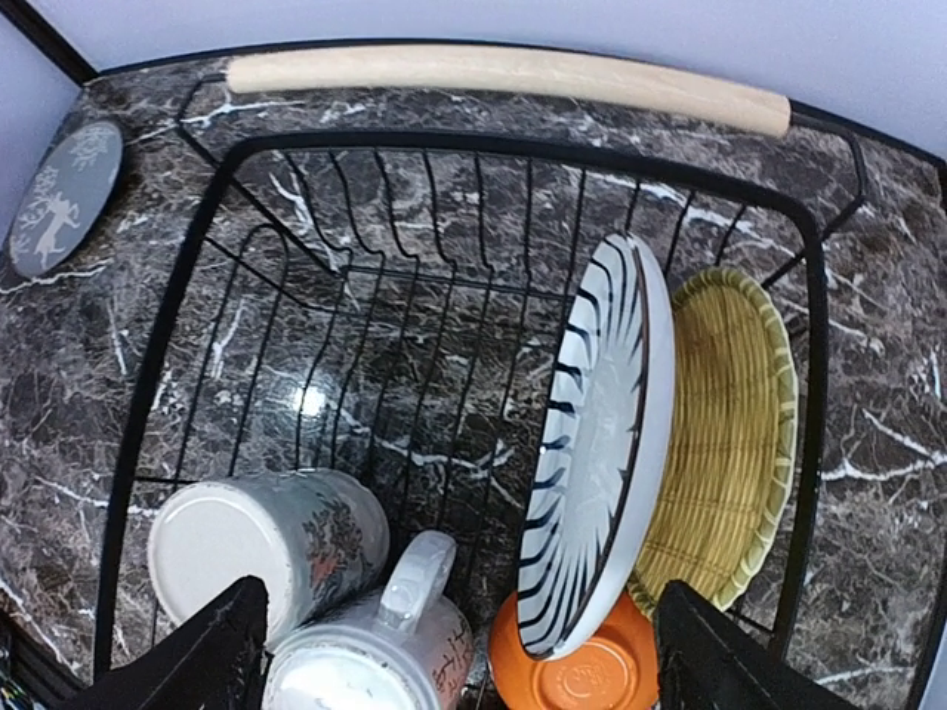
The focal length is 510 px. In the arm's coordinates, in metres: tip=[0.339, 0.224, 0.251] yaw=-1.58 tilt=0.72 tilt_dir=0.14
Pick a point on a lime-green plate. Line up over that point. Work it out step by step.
Lime-green plate: pixel (725, 443)
Spot straight below the gripper: (510, 528)
Gap right in the image ≈ 0.107 m
Gap up in the image ≈ 0.042 m
Image right, in the arm's axes = (cos(yaw), sin(yaw)) = (cos(-1.58), sin(-1.58)) = (-0.009, -1.000)
Image up, in the arm's axes = (-sin(yaw), cos(yaw)) = (1.000, -0.009)
Move = gap right × image right + gap up × image up = 0.107 × (-0.009, -1.000) + 0.042 × (1.000, -0.009) = (0.041, -0.107) m
New position = tip + move = (0.339, 0.224) + (0.041, -0.107) = (0.380, 0.117) m
Distance to move = √(0.041² + (-0.107)²) = 0.115 m
Lined up already (within 0.02 m)? 0.115 ≥ 0.02, so no
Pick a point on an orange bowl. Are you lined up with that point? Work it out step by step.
Orange bowl: pixel (586, 675)
Spot straight below the gripper: (510, 528)
Gap right in the image ≈ 0.043 m
Gap up in the image ≈ -0.076 m
Image right, in the arm's axes = (cos(yaw), sin(yaw)) = (cos(-1.58), sin(-1.58)) = (-0.009, -1.000)
Image up, in the arm's axes = (-sin(yaw), cos(yaw)) = (1.000, -0.009)
Move = gap right × image right + gap up × image up = 0.043 × (-0.009, -1.000) + (-0.076) × (1.000, -0.009) = (-0.076, -0.042) m
New position = tip + move = (0.339, 0.224) + (-0.076, -0.042) = (0.263, 0.182) m
Distance to move = √((-0.076)² + (-0.042)²) = 0.087 m
Lined up (within 0.02 m)? 0.087 ≥ 0.02, so no
